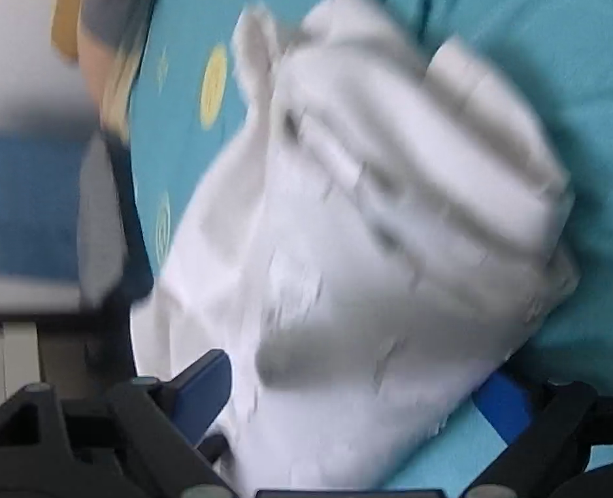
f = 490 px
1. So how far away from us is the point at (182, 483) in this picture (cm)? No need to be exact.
Around 6 centimeters
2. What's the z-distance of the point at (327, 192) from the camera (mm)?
Around 128 millimeters
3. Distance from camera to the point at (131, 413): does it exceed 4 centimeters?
Yes
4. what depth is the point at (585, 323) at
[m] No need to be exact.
Around 0.12 meters
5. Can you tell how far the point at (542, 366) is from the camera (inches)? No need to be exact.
Around 5 inches
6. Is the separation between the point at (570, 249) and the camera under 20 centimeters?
Yes
